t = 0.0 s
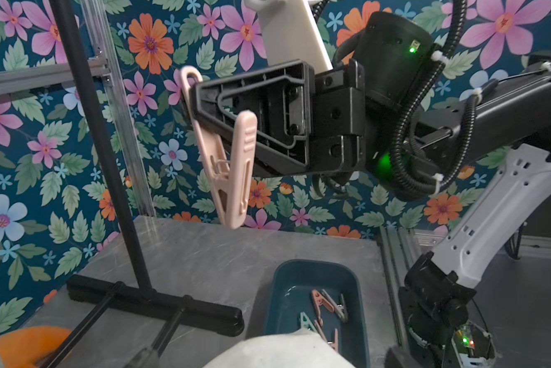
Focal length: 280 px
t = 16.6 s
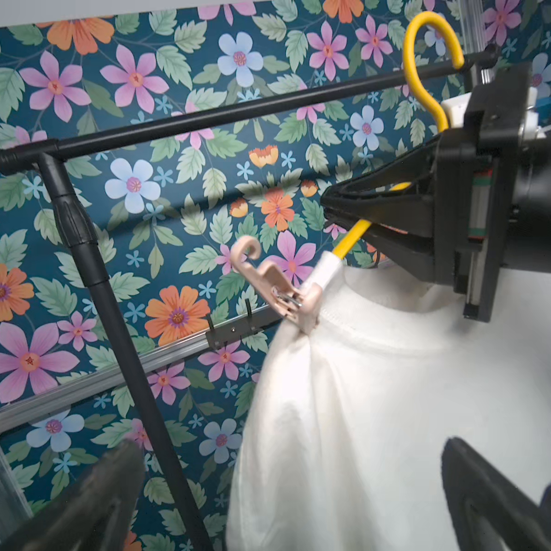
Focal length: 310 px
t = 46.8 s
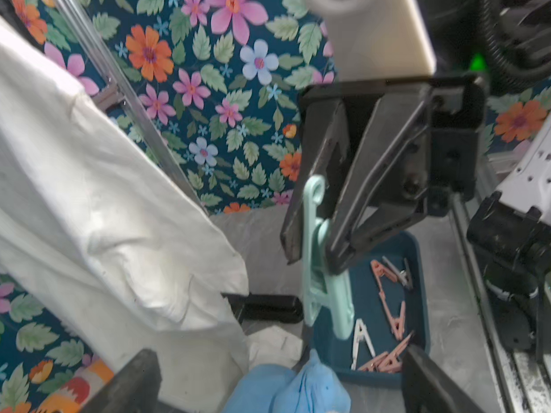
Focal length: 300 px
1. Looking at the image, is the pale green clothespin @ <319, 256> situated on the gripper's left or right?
right
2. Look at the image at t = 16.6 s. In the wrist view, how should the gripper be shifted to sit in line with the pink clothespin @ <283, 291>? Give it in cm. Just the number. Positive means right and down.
(-0.7, -1.1)
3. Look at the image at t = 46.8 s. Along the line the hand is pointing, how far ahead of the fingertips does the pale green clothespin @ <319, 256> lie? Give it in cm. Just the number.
4.5
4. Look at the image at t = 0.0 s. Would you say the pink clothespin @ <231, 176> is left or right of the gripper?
left
